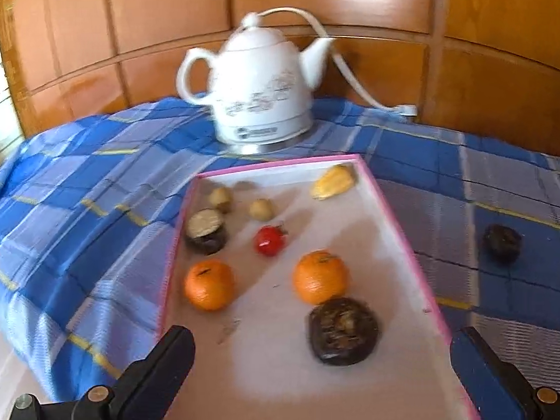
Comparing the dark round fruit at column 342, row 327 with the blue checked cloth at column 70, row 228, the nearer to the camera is the dark round fruit.
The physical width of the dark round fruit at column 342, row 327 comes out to 5 centimetres.
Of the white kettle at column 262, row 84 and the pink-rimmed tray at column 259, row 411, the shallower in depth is the pink-rimmed tray.
